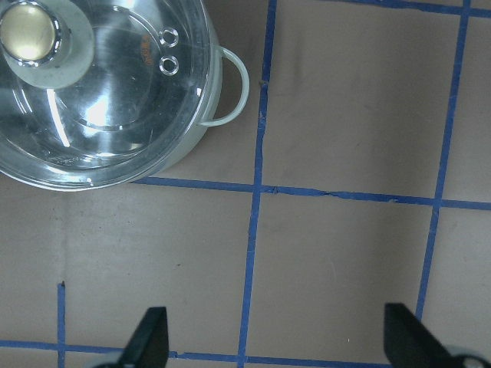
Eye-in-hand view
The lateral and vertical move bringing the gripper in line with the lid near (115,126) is 15.2 cm left and 9.9 cm up.
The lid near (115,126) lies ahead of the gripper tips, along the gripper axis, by 22.5 cm.
